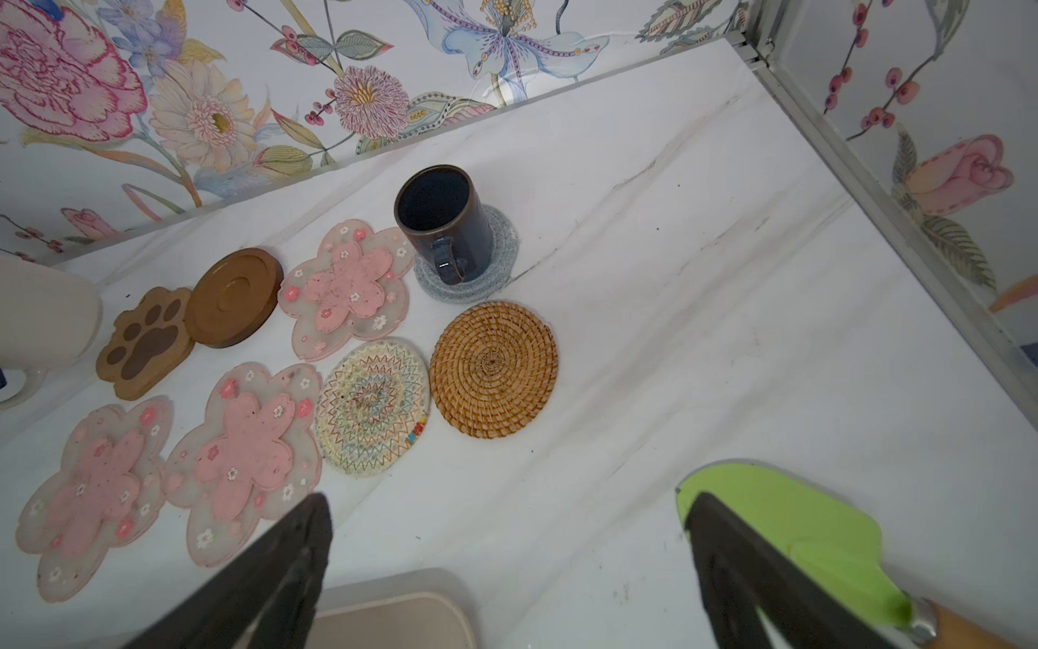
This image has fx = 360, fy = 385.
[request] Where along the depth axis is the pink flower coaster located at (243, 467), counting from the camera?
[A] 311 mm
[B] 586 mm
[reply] [A] 311 mm
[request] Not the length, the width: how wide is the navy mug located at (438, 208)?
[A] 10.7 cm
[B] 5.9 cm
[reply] [B] 5.9 cm
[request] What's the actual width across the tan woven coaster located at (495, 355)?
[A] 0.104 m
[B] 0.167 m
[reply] [A] 0.104 m
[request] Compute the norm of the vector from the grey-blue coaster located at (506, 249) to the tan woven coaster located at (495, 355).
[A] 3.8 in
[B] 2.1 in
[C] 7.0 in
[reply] [A] 3.8 in
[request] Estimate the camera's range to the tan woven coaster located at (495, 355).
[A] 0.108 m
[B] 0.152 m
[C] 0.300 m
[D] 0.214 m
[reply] [C] 0.300 m
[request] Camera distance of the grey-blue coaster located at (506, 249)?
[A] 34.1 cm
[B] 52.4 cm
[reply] [A] 34.1 cm
